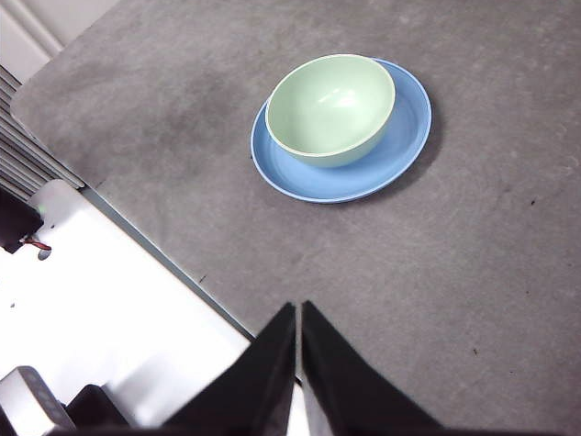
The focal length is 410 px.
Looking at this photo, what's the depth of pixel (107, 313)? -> ~45.1 cm
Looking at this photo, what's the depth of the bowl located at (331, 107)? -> ~47.9 cm
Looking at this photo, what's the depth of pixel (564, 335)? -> ~32.1 cm
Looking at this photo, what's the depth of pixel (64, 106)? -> ~65.2 cm
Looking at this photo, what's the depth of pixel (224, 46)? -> ~61.3 cm
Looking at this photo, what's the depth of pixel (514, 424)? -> ~30.4 cm
